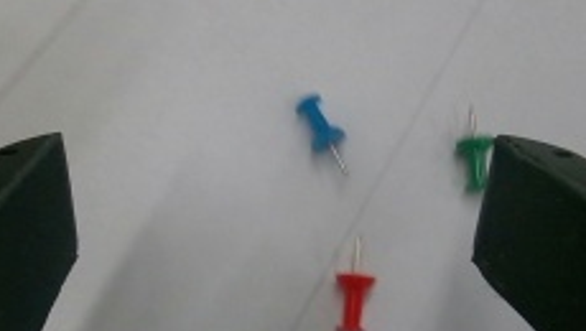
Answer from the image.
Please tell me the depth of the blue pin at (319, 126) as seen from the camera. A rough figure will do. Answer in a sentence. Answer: The camera is separated from the blue pin at (319, 126) by 14 centimeters.
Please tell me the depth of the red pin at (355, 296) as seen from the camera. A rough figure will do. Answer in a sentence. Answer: The camera is separated from the red pin at (355, 296) by 13 centimeters.
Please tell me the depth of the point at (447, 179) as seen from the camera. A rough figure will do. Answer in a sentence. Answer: The camera is separated from the point at (447, 179) by 15 centimeters.
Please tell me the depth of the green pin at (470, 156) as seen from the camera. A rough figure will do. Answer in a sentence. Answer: The camera is separated from the green pin at (470, 156) by 15 centimeters.
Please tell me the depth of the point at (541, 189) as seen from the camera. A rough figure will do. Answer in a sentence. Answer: The camera is separated from the point at (541, 189) by 9 centimeters.
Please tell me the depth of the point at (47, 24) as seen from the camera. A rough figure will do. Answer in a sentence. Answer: The camera is separated from the point at (47, 24) by 14 centimeters.
